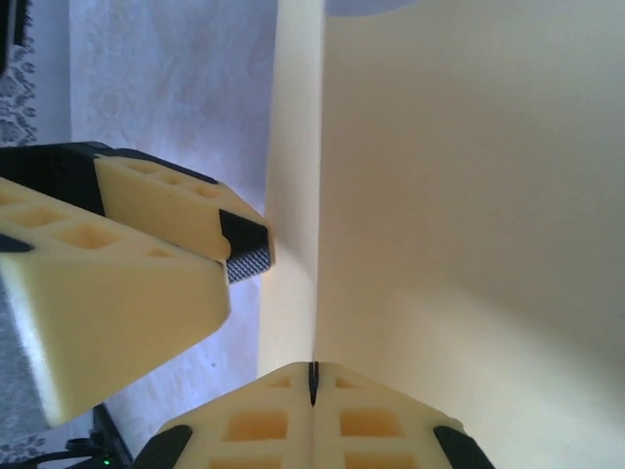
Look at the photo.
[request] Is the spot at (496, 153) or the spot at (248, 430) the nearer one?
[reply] spot at (248, 430)
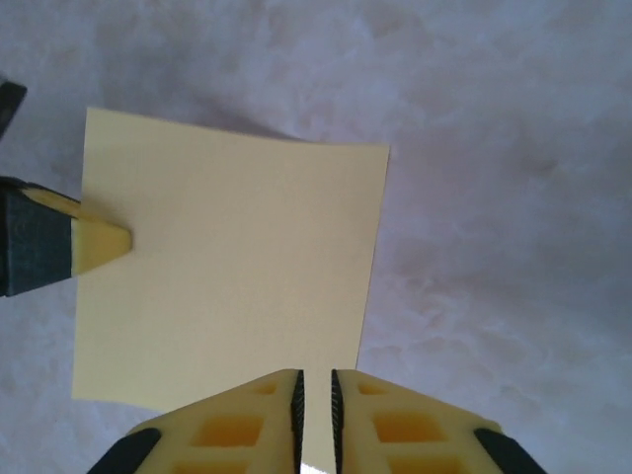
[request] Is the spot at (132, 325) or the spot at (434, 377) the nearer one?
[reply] spot at (434, 377)
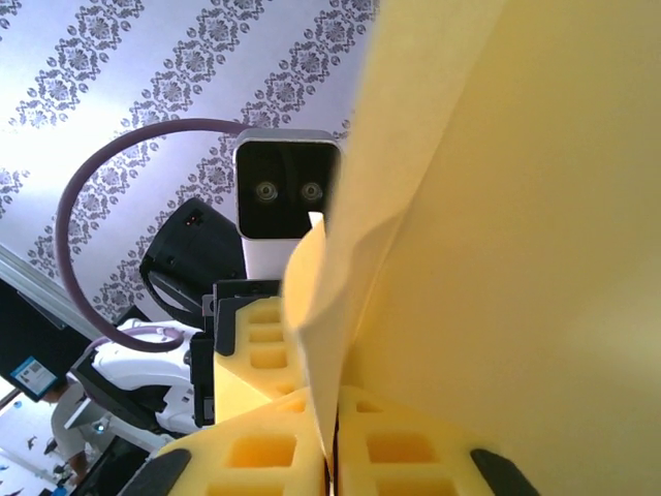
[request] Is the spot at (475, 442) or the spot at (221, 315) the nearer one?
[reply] spot at (475, 442)
